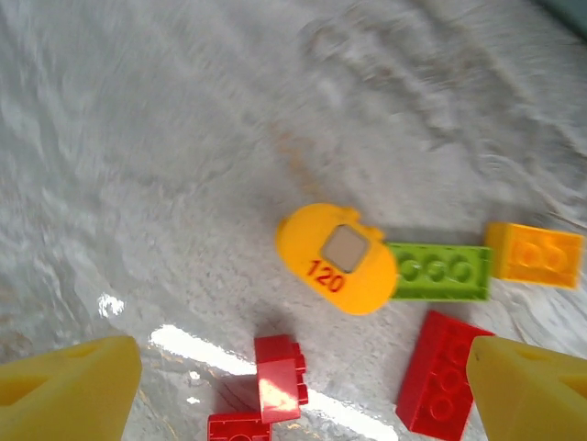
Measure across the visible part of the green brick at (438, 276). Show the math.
Physical span ≈ 3.2 cm
Edges: (438, 301), (440, 245)
Apparent span = √((440 - 438)² + (301 - 245)²) = 56 px
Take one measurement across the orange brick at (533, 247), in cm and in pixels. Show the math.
Physical span ≈ 3.1 cm
Edges: (528, 283), (536, 228)
Apparent span = √((536 - 528)² + (283 - 228)²) = 56 px
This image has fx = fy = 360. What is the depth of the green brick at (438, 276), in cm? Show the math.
Distance from the camera = focal length × physical span / apparent span = 360 × 3.2 / 56 = 20.6 cm
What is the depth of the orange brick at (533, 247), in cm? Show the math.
Distance from the camera = focal length × physical span / apparent span = 360 × 3.1 / 56 = 19.9 cm
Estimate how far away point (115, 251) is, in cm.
18.7
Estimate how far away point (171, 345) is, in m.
0.193
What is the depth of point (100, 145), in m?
0.185
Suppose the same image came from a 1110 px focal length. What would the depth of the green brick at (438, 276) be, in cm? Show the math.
Distance from the camera = focal length × physical span / apparent span = 1110 × 3.2 / 56 = 63.4 cm
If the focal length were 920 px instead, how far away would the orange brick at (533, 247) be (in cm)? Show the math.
Distance from the camera = focal length × physical span / apparent span = 920 × 3.1 / 56 = 50.9 cm
